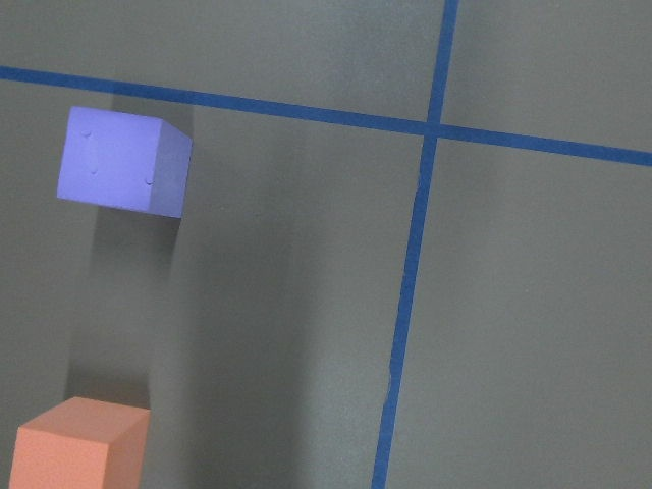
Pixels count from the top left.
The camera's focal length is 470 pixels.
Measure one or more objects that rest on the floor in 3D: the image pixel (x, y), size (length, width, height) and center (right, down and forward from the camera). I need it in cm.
purple cube: [112, 159]; [6.3, 6.0, 6.2]; [-13.4, -5.4, 32.8] cm

